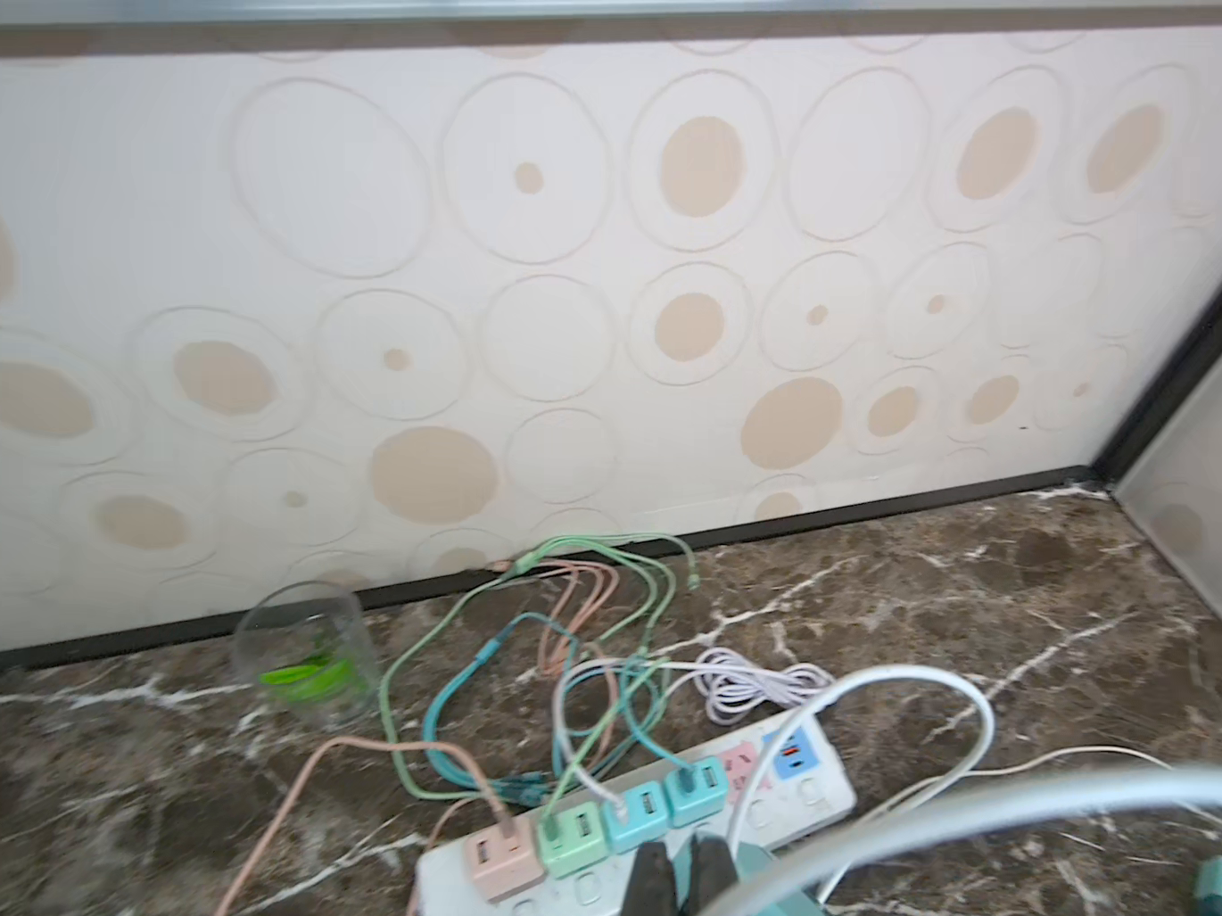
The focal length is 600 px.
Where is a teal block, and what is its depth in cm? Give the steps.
Position in the image: (648, 808)
Opposite edges: (605, 829), (667, 805)
Apparent span = √((667 − 605)² + (829 − 805)²) = 66 px
Real span ≈ 4.1 cm
Depth = focal length × real span ÷ apparent span = 600 × 4.1 ÷ 66 = 37.3 cm
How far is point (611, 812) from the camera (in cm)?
37.7
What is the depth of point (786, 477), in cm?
63.8
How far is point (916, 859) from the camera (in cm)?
44.1
